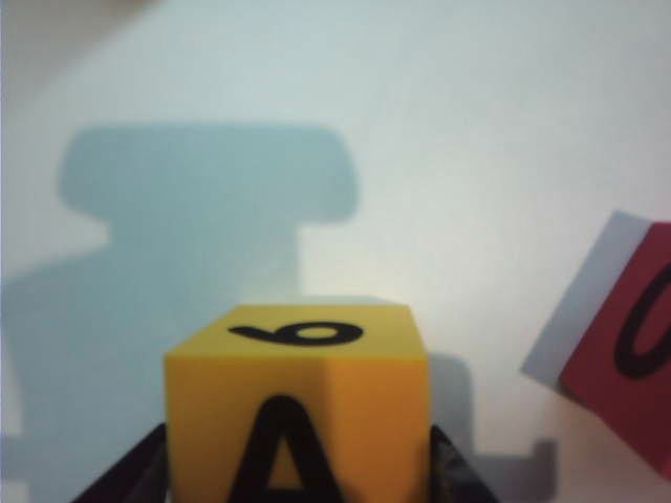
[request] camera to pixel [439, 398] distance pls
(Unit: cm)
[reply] Its depth is about 13.9 centimetres.
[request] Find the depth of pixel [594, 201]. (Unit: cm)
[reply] About 13.1 centimetres.
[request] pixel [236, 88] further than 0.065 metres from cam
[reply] Yes.
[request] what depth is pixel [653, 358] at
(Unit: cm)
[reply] Looks like 10.3 centimetres.
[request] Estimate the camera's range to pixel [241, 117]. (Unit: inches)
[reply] Estimated at 5.3 inches.
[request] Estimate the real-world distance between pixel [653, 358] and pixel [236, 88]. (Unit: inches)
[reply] It's about 4.9 inches.
